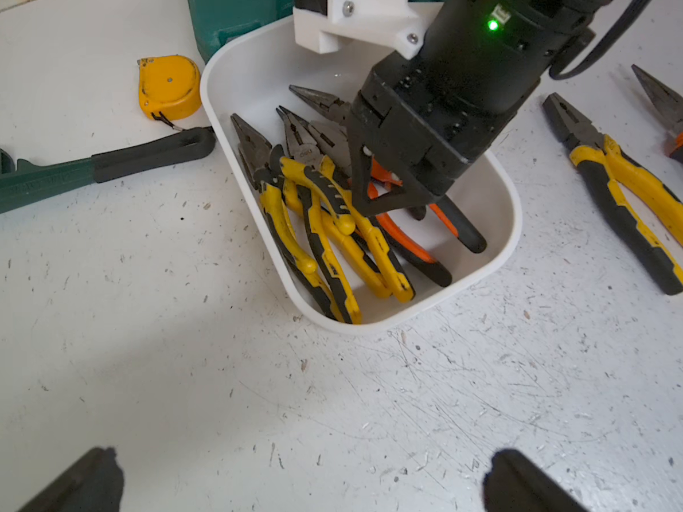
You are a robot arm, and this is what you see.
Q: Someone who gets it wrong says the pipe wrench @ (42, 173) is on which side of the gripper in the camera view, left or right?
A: right
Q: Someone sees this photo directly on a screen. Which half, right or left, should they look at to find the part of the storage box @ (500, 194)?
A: right
